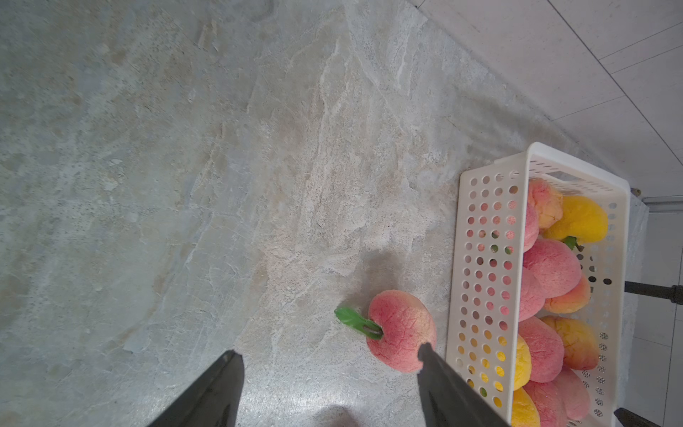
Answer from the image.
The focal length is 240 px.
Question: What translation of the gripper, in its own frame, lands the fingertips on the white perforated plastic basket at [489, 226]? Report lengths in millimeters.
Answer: right 174, then down 36, then forward 173

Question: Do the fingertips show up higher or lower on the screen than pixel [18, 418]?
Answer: Higher.

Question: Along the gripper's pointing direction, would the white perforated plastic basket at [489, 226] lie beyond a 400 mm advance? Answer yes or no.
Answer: No.

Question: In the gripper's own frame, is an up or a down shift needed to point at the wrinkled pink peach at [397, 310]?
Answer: down

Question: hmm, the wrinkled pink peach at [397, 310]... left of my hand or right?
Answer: right

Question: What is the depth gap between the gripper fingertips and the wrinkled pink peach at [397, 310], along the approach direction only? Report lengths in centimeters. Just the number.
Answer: 9.3

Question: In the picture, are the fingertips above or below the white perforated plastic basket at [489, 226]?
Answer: Below.

